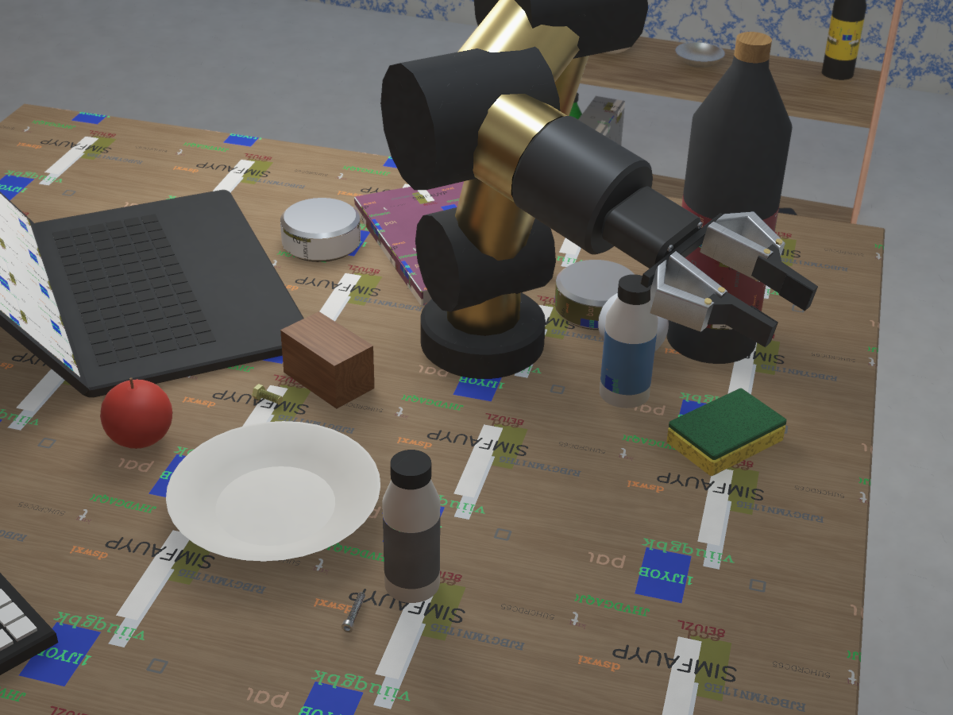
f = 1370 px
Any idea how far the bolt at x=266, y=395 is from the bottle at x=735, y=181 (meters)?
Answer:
0.46
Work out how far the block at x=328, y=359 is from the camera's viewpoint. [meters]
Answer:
1.22
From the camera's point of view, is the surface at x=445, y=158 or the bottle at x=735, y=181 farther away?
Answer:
bottle at x=735, y=181
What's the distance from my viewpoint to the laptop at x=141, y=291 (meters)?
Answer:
1.38
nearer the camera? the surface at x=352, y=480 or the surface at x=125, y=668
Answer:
surface at x=125, y=668
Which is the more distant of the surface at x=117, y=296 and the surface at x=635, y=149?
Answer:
surface at x=635, y=149
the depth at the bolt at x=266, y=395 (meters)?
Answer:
1.24
